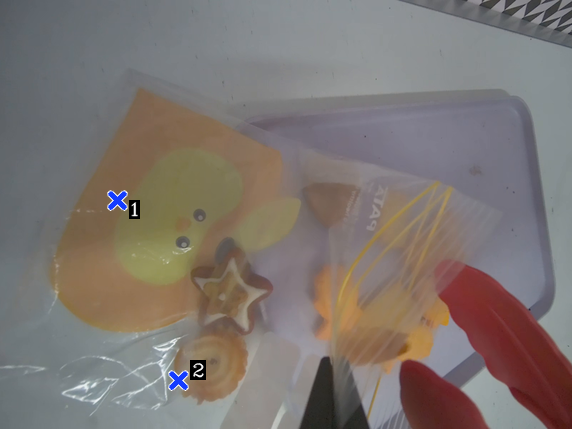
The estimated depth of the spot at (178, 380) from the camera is 15.8 centimetres.
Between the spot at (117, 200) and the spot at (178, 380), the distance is 11.0 centimetres.
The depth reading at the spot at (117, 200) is 15.4 centimetres.
